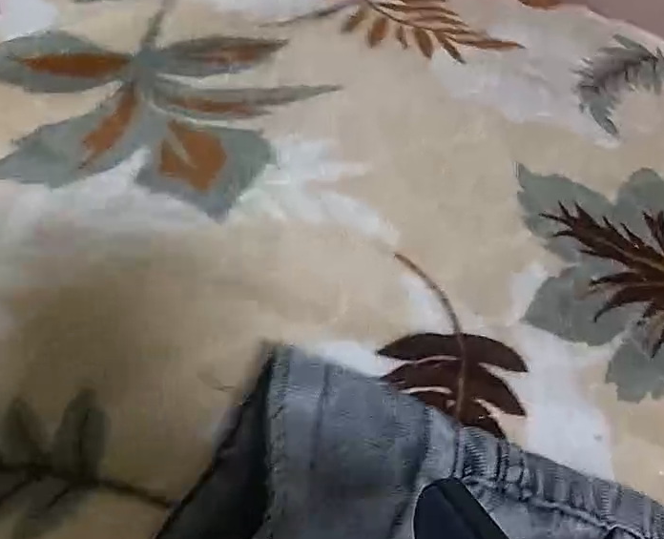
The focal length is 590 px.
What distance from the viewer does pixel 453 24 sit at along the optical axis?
1.117 ft

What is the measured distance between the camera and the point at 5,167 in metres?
0.219

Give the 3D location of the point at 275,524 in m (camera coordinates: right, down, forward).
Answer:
(-0.013, 0.070, 0.152)

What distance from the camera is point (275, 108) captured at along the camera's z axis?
0.263m

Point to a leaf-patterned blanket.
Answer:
(72, 195)

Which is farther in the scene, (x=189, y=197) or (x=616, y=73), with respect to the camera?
(x=616, y=73)

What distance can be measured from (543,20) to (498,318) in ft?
0.824

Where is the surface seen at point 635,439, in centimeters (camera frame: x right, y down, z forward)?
(13.4, 6.6, 21.8)

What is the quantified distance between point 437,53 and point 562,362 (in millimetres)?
183

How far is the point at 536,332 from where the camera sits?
23.3 centimetres

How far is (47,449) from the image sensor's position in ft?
0.556

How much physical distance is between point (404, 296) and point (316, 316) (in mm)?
37

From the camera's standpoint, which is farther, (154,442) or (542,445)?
(542,445)

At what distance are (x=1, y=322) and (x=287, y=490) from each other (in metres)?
0.120

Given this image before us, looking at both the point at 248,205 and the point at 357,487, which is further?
the point at 248,205

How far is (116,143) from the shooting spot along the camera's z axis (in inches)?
9.25

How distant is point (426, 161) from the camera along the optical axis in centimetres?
26.8

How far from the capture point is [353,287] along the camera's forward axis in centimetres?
22.4
